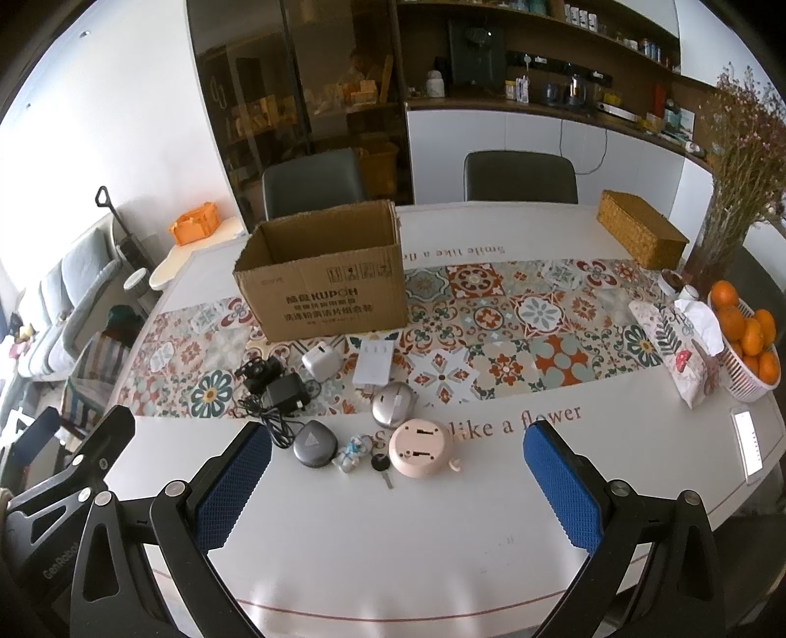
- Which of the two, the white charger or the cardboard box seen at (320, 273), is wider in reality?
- The cardboard box.
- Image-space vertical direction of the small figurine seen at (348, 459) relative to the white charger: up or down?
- Down.
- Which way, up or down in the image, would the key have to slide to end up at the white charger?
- Up.
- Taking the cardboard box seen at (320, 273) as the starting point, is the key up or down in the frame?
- Down.
